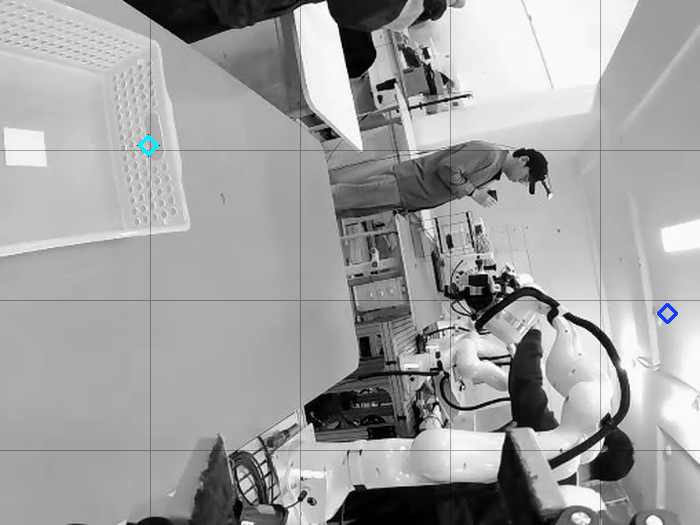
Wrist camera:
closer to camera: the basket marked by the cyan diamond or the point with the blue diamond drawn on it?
The basket marked by the cyan diamond.
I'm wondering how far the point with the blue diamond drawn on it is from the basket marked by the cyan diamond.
3.85m.
